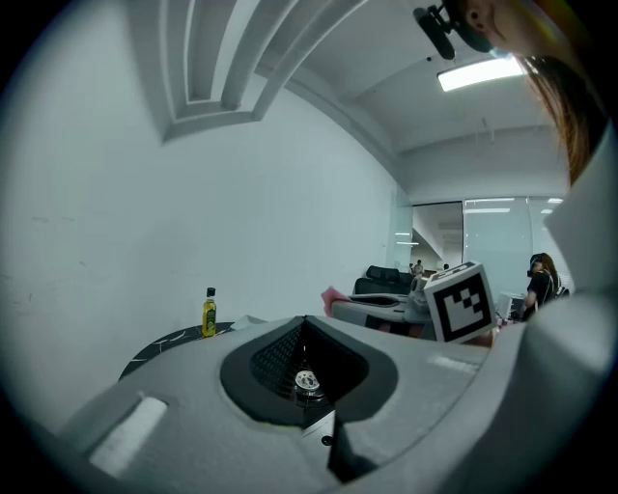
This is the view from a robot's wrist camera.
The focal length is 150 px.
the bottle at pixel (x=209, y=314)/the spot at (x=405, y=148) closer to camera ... The bottle at pixel (x=209, y=314).
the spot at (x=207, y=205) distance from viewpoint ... 74 cm.
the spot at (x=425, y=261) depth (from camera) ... 429 cm.
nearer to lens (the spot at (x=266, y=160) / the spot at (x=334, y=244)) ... The spot at (x=266, y=160).
